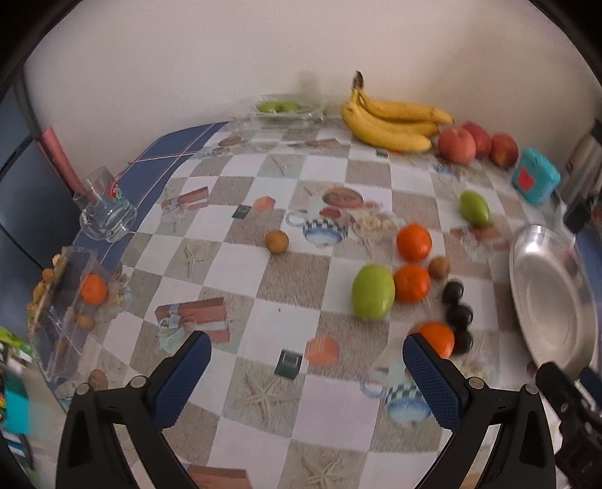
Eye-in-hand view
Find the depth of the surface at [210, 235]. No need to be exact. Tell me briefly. Close to 0.28 metres.
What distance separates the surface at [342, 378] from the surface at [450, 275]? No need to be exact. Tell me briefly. Close to 0.16 metres.
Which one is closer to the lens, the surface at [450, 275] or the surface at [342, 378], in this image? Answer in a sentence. The surface at [342, 378] is nearer.
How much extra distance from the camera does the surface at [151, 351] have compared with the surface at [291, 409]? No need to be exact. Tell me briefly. 0.03 metres farther.
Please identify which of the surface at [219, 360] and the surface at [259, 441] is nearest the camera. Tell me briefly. The surface at [259, 441], I think.
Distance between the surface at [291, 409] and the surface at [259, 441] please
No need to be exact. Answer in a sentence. It's about 0.04 metres.
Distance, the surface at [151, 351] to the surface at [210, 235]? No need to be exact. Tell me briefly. Around 0.16 metres.
